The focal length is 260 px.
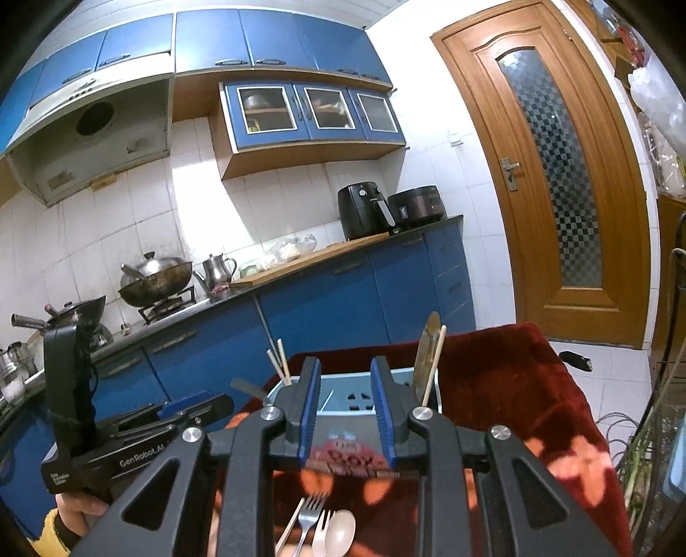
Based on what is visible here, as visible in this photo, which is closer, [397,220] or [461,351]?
[461,351]

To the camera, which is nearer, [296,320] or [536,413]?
[536,413]

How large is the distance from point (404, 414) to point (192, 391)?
77.7 cm

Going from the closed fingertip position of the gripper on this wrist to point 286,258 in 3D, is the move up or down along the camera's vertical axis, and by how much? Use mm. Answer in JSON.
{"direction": "up", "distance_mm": 195}

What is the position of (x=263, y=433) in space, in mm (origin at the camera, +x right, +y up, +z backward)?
(-24, -40, -67)

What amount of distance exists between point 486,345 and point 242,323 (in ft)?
2.133

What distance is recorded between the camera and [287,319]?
0.835 m

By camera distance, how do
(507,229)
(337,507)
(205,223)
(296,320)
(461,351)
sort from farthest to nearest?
(507,229) → (205,223) → (296,320) → (461,351) → (337,507)

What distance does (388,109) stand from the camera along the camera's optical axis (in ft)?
4.459

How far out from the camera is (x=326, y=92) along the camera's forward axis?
43.21 inches

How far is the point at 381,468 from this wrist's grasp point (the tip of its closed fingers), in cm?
19.1

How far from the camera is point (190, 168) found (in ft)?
3.386

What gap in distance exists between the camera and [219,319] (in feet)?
2.311

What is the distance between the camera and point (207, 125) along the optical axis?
41.18 inches

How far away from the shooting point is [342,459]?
9.97 inches

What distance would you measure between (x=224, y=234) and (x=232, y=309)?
24.01 inches

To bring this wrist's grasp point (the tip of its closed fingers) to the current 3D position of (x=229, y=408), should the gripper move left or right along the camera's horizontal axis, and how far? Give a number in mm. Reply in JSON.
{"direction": "left", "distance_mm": 96}

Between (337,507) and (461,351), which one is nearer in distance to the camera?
(337,507)

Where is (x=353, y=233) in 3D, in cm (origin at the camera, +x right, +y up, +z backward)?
(4.8, 32.7, -132.4)

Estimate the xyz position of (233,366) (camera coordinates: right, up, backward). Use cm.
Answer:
(-33.6, -20.9, -73.0)

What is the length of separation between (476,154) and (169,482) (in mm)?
1596

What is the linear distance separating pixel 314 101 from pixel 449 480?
1.466 metres

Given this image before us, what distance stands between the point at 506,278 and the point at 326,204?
1148mm

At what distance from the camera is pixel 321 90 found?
3.533 ft

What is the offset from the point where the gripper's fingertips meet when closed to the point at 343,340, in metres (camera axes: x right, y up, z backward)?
(-0.002, -0.122, -0.836)

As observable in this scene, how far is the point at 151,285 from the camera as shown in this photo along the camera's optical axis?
0.681 metres

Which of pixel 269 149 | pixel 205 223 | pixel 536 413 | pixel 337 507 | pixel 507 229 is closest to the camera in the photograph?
pixel 337 507
